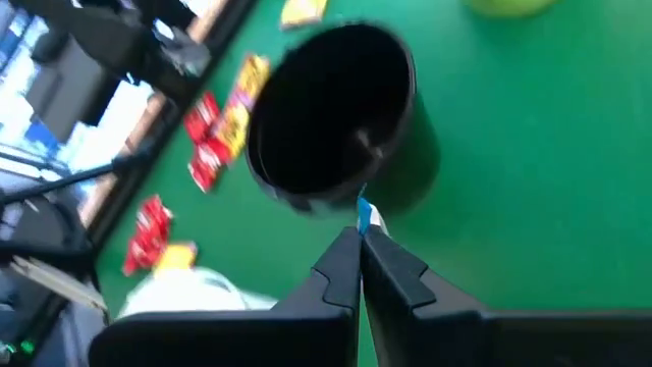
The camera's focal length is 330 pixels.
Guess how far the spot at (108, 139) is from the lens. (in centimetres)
The depth is 74.8cm.
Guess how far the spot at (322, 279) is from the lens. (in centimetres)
The depth is 6.8cm.
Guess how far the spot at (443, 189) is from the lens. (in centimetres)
The depth is 28.9cm.
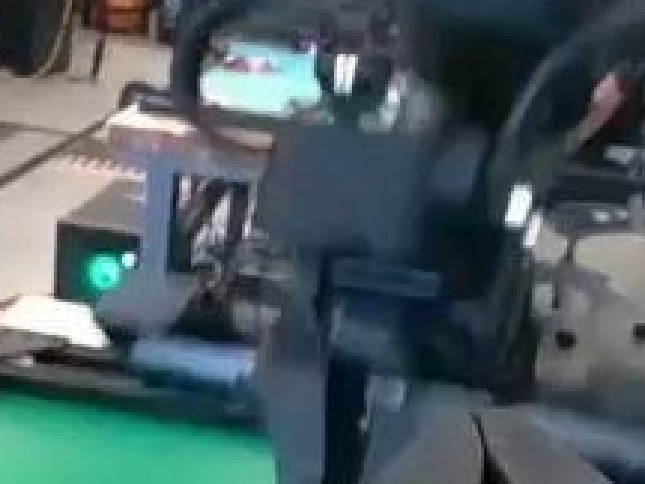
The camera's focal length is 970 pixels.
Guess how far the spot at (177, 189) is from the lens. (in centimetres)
The depth is 189.4cm.
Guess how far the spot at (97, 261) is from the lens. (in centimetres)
The depth is 237.7cm.
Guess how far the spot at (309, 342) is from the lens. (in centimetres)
The depth is 26.2cm.
